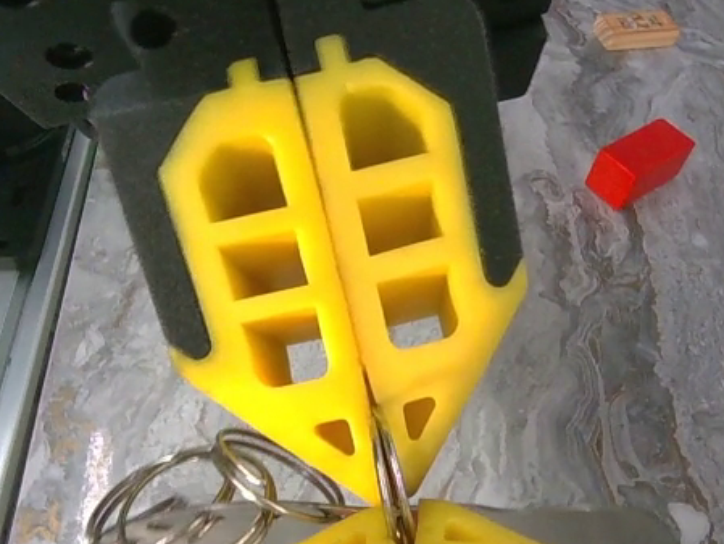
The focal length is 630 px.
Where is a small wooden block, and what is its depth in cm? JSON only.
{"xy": [645, 29], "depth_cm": 49.3}
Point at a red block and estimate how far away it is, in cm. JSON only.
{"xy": [649, 155], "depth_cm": 38.0}
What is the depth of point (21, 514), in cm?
25.9
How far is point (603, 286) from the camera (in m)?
0.357
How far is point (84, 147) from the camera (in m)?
0.381
